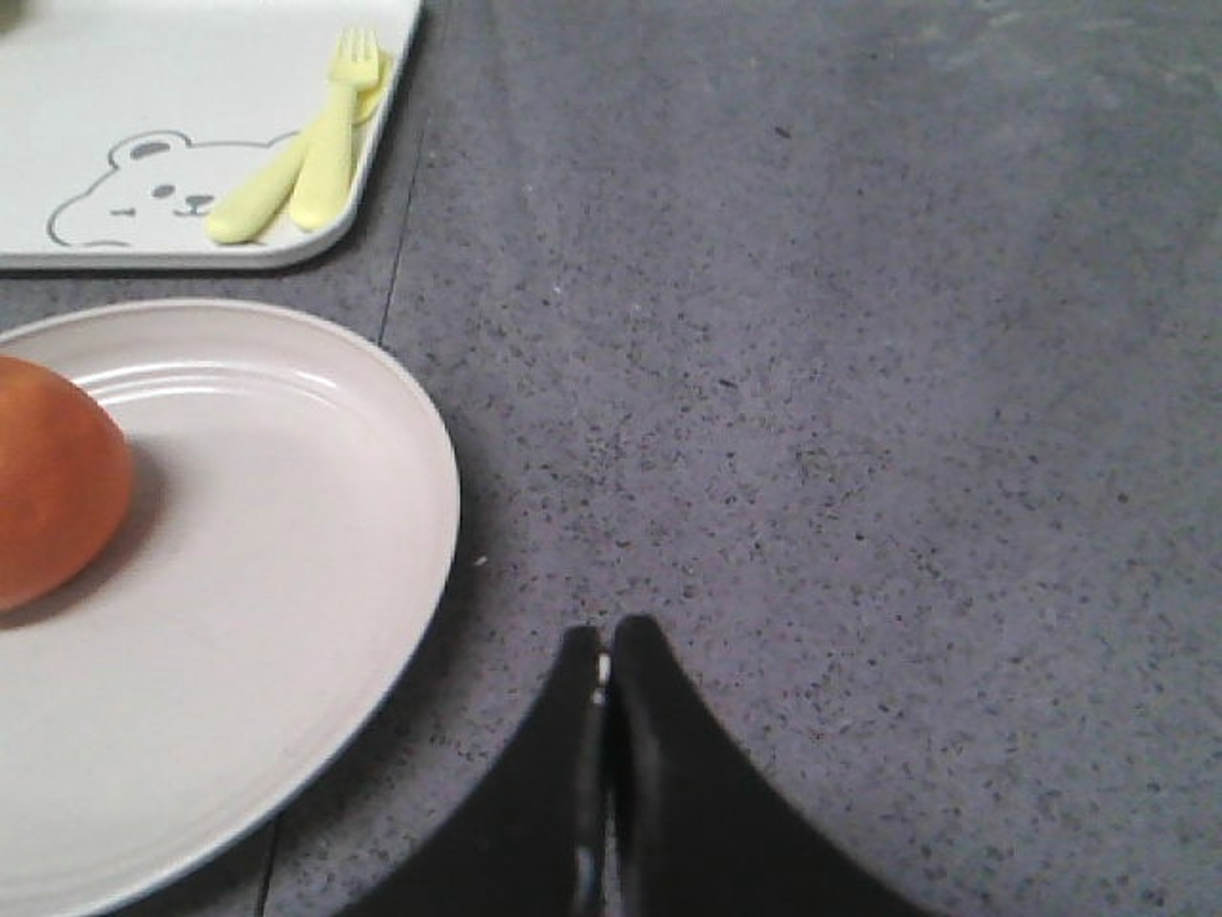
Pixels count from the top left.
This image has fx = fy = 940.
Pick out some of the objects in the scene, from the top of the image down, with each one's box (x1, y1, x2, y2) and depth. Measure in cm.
- white bear tray: [0, 0, 420, 271]; 44.6 cm
- yellow plastic fork: [288, 29, 380, 231]; 39.1 cm
- yellow plastic spoon: [204, 52, 393, 245]; 38.3 cm
- white plate: [0, 300, 458, 917]; 27.7 cm
- orange round fruit: [0, 355, 134, 613]; 24.5 cm

